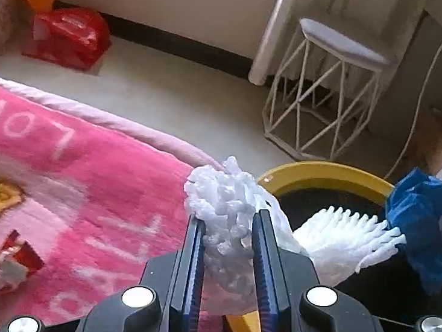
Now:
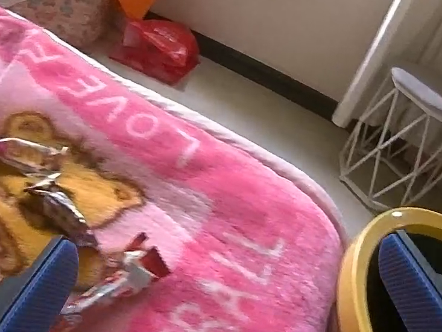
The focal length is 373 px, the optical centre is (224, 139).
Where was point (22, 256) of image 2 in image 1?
out of view
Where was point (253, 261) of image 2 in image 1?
[128, 240]
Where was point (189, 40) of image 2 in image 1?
[98, 23]
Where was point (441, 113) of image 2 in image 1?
[356, 57]
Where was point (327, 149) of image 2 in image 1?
[249, 109]
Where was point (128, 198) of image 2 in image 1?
[9, 198]
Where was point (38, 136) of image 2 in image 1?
out of view
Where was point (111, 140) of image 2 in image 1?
out of view
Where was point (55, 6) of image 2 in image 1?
out of view
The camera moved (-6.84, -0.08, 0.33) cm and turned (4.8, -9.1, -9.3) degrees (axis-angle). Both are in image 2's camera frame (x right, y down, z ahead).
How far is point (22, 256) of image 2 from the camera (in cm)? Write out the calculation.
In image 1: out of view, so can't triangulate
Estimated depth: about 21.5 cm
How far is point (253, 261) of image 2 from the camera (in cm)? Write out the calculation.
In image 1: (128, 240)
Lens distortion: too large to triangulate
Estimated depth: about 28.4 cm
